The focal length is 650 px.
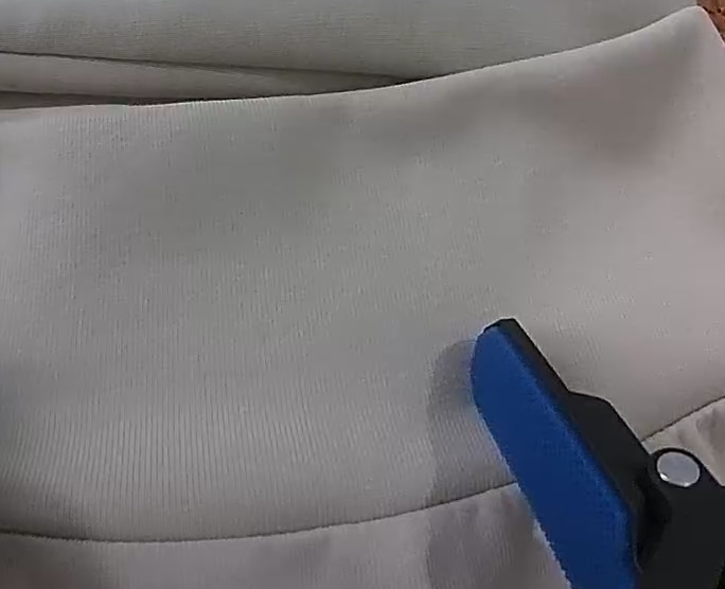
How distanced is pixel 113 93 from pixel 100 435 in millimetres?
71

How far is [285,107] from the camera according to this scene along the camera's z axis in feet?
0.417

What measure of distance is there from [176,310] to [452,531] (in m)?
0.063

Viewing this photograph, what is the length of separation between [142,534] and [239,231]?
0.058 m

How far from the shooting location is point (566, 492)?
87 millimetres

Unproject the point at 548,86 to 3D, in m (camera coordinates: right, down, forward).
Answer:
(0.042, -0.042, 0.133)

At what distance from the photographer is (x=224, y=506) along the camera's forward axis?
104 mm

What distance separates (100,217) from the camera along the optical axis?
0.377 ft

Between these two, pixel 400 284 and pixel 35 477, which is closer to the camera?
pixel 35 477

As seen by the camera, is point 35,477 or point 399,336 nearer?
point 35,477

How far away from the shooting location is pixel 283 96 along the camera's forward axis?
0.128 metres

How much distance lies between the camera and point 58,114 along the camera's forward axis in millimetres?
120

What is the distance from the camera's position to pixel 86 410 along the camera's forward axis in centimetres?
10.5

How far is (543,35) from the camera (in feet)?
0.445

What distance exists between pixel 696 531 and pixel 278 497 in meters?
0.066

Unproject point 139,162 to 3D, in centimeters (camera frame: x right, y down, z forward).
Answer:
(-4.3, -2.5, 11.9)

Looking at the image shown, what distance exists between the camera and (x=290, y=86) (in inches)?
5.16

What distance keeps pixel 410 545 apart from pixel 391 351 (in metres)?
0.035

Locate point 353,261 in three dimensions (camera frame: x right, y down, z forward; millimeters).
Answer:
(-2, -6, 123)

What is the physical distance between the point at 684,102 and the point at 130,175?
125mm
